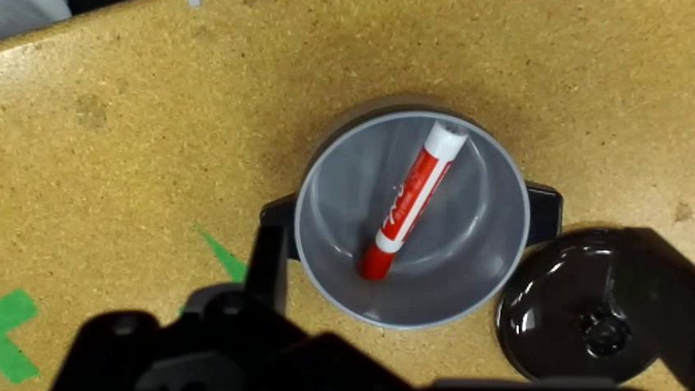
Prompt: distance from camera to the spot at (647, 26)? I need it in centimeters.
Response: 35.5 cm

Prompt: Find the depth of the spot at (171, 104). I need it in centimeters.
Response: 36.1 cm

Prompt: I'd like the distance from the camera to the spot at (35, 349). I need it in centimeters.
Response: 42.1 cm

